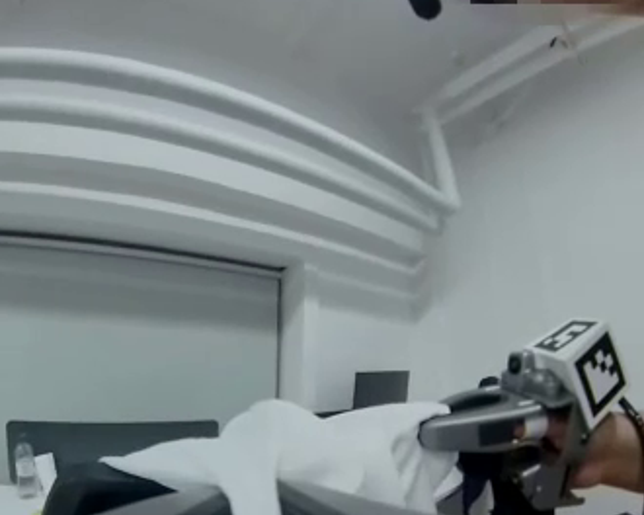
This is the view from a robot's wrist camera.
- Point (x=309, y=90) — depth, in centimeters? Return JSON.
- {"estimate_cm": 192.0}
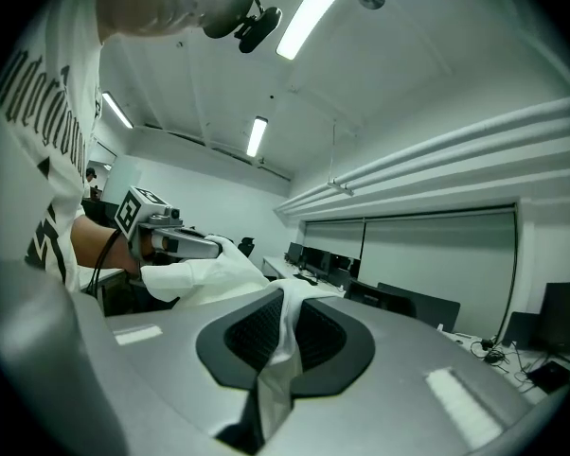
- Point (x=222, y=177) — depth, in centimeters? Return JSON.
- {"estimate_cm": 345.0}
